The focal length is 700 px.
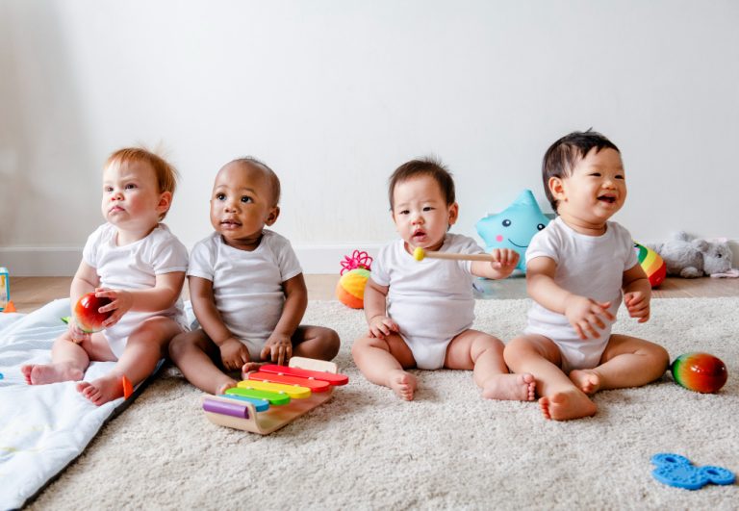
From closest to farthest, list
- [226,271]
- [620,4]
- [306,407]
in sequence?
[306,407] → [226,271] → [620,4]

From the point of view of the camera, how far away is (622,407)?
46.5 inches

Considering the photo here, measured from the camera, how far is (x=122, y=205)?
4.70 ft

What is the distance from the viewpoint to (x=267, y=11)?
2.47 metres

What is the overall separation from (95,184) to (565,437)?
6.97 feet

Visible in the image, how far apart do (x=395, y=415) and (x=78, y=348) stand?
707 millimetres

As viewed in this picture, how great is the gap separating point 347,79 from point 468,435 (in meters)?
1.68

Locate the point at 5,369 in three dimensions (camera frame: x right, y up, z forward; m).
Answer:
(-0.74, -0.23, 1.44)

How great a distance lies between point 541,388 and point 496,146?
1437mm

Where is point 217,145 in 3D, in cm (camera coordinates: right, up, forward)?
(-55, 40, 255)

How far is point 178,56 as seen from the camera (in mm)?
2520

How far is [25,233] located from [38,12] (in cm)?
82

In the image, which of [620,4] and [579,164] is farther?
[620,4]

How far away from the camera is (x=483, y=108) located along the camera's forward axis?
2.47 metres

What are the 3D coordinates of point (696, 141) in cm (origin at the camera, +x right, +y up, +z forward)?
(113, 39, 245)

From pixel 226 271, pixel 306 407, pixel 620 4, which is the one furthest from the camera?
pixel 620 4

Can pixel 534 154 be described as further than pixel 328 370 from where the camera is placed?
Yes

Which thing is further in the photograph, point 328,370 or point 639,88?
point 639,88

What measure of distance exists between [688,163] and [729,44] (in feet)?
1.35

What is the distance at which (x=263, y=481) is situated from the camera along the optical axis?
37.6 inches

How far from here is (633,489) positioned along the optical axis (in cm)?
91

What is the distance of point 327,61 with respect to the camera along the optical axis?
97.7 inches

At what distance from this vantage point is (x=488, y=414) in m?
1.16
